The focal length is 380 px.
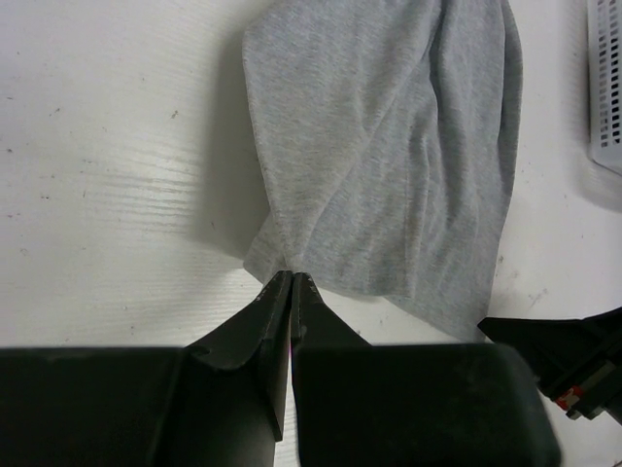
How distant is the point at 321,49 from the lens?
0.253 meters

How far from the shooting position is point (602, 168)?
1.758 ft

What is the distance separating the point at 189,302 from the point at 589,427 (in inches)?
21.36

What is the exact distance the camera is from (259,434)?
2.65 inches

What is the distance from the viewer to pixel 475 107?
343 mm

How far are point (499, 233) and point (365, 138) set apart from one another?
190 millimetres

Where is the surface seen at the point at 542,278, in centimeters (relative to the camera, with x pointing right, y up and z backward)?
(27.3, -4.5, -42.8)

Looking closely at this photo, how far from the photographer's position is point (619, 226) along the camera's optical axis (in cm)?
56.5

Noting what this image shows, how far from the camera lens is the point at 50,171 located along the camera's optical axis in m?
0.177

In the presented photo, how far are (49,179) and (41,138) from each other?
1.9cm

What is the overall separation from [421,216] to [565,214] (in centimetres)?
29.4

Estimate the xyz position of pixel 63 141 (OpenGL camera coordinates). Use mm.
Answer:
(-115, 47, -180)

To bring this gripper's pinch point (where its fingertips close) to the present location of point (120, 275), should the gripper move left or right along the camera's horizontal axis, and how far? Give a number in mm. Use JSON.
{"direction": "left", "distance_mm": 88}

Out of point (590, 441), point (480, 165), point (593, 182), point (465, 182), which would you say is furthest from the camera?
point (593, 182)

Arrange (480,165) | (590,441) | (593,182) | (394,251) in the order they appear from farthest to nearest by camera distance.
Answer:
1. (593,182)
2. (590,441)
3. (480,165)
4. (394,251)

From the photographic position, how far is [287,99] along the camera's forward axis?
23.9 cm

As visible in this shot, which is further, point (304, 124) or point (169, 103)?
point (304, 124)

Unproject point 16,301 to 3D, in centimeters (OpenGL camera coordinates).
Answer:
(-12.8, -2.8, -16.7)

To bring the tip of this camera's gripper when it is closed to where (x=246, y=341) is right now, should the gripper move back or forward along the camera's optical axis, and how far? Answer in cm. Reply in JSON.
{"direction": "back", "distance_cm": 6.9}

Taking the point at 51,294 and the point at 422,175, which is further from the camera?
the point at 422,175

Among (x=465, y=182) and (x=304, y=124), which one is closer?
(x=304, y=124)

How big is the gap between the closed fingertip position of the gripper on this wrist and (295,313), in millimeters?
50

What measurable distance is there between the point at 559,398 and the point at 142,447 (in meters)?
0.335

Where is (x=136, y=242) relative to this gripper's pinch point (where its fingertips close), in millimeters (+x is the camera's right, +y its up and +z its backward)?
(-82, 15, -46)

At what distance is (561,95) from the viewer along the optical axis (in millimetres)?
477

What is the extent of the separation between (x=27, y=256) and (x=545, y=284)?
0.482 m

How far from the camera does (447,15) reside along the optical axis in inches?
12.43
